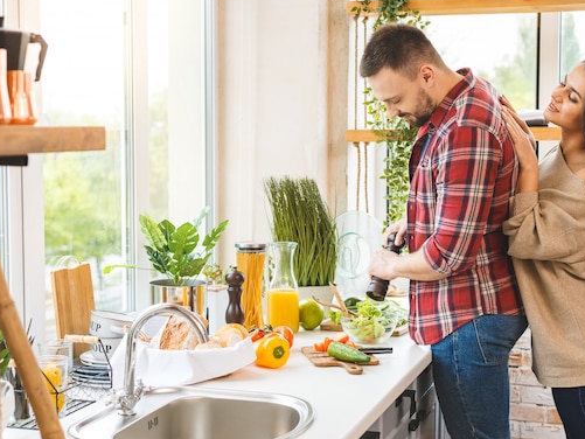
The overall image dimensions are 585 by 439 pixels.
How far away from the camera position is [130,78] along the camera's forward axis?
2968mm

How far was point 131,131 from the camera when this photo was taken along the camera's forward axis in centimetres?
298

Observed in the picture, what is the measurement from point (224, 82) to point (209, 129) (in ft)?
0.65

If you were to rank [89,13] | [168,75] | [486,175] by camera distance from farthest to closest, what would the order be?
[168,75], [89,13], [486,175]

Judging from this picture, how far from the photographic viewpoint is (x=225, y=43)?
355 centimetres

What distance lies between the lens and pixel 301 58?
11.4 ft

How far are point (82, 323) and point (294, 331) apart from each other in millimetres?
709

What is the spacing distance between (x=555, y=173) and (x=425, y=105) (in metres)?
0.40

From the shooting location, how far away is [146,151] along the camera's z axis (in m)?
3.04

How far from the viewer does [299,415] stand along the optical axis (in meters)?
2.07

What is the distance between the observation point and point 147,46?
3063 millimetres

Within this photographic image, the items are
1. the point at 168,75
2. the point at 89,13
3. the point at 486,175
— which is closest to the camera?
the point at 486,175

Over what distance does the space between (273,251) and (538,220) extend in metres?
0.92

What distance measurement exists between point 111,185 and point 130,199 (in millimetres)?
115

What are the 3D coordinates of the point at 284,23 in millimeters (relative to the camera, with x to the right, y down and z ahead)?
(-32, -770, 3488)

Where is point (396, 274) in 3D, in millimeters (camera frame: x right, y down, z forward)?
(294, 157, 2508)

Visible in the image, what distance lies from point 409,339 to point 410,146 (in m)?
0.94

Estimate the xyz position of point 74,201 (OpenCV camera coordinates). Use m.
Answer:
(-0.66, -0.05, 2.68)

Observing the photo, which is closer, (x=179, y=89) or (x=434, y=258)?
(x=434, y=258)

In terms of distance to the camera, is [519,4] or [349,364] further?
[519,4]

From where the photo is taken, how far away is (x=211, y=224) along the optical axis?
3.55 metres

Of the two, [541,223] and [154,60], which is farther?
[154,60]

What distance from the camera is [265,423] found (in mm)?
2155
